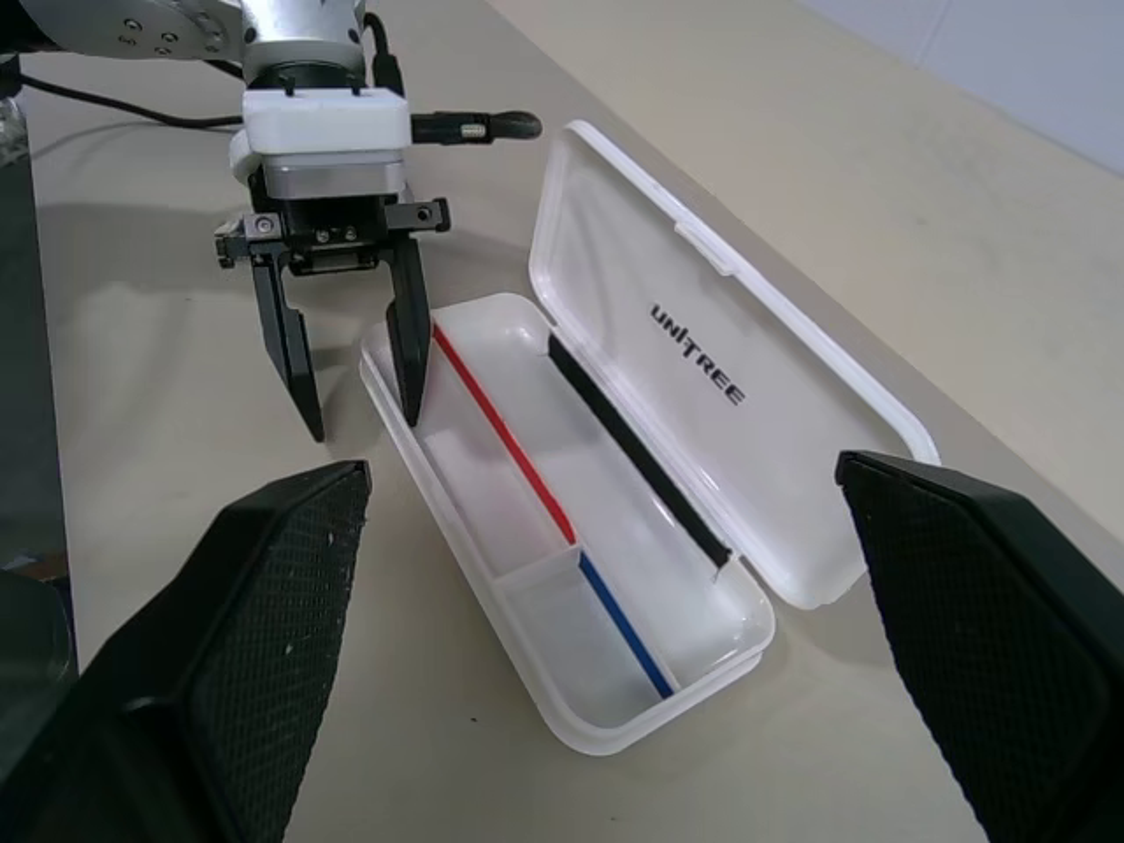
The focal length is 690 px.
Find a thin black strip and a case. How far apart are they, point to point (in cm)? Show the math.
Thin black strip: at (571, 369), depth ≈ 32.7 cm
Case: at (622, 448), depth ≈ 30.2 cm
Offset across the image ≈ 4.2 cm
Depth offset = 32.7 - 30.2 = 2.5 cm
Straight-line distance = √(offset across the image² + depth offset²) = √(4.2² + 2.5²) = 4.9 cm
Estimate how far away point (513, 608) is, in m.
0.236
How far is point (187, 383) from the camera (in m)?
0.285
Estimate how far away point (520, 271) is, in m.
0.380
